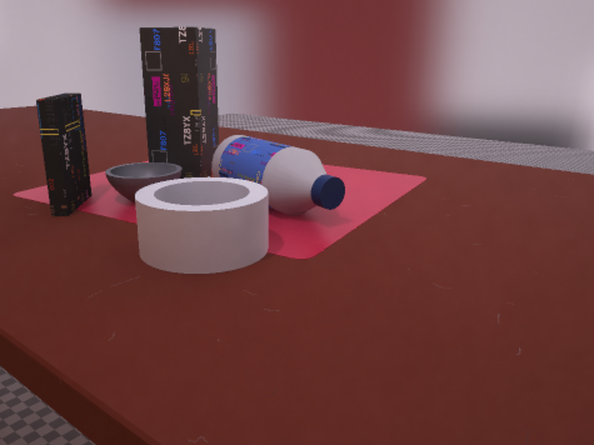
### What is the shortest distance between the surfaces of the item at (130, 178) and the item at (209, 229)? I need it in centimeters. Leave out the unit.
8

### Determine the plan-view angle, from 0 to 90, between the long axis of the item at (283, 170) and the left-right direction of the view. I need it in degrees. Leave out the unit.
52

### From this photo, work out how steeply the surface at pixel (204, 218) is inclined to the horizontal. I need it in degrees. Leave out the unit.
89

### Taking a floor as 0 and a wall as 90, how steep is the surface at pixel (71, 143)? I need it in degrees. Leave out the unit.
90

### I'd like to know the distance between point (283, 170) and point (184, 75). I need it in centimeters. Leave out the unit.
17

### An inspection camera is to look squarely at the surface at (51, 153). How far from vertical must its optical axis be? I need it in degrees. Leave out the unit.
90

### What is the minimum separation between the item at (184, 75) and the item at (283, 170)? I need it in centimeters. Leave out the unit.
2

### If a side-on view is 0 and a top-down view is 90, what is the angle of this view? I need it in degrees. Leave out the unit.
18

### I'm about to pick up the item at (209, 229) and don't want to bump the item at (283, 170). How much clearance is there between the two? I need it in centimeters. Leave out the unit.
4

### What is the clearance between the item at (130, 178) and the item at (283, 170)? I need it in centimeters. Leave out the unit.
3

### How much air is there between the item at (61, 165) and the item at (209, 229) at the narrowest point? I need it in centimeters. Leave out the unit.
12

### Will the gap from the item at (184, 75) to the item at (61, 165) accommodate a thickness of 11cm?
no

